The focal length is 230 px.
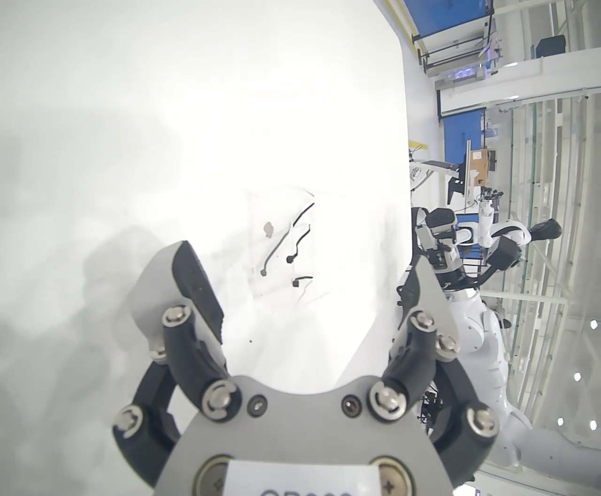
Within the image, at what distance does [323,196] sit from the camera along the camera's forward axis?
10.86 inches

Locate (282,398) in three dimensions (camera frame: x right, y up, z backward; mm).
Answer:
(-6, -40, -59)

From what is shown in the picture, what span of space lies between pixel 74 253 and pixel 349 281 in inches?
12.02

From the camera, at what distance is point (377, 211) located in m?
0.429

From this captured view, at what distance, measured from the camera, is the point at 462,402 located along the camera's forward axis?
0.068 m

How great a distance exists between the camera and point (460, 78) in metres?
4.482

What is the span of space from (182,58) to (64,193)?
0.109 meters

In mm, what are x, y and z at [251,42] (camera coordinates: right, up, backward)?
(-46, 171, -177)

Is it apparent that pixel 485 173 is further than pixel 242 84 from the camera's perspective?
Yes

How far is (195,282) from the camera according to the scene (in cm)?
9.7

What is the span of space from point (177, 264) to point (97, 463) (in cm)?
12.6

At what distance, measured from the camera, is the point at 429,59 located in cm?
384.1

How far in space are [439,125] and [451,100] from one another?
57.8cm

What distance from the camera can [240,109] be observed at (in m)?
0.174

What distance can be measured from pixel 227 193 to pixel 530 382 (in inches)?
307.39

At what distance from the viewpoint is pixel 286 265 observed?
0.225m

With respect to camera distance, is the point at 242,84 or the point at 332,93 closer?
the point at 242,84

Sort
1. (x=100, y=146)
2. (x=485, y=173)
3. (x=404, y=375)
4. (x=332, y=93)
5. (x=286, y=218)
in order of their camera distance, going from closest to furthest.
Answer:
(x=404, y=375) < (x=100, y=146) < (x=286, y=218) < (x=332, y=93) < (x=485, y=173)

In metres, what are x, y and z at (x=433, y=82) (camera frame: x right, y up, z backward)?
(2.725, 3.577, -4.619)

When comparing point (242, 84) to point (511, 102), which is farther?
point (511, 102)

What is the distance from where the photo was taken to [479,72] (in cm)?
423.1

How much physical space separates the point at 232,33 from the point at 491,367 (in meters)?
0.637

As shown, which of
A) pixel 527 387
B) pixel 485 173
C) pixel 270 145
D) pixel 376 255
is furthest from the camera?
pixel 527 387
